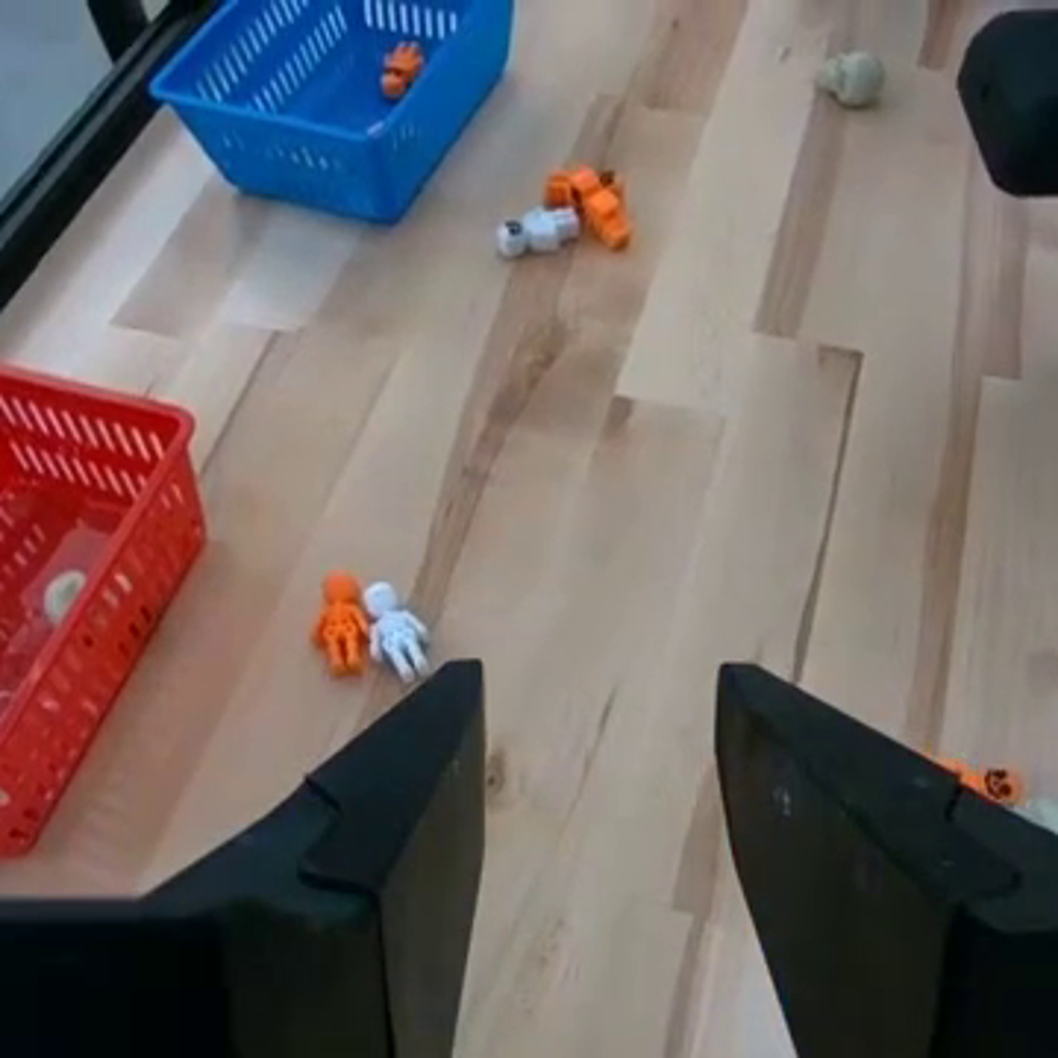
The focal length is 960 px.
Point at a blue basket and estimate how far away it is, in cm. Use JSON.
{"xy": [315, 145], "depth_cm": 38.4}
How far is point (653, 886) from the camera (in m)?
0.273
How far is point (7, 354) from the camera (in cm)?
40.5
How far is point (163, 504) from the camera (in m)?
0.306
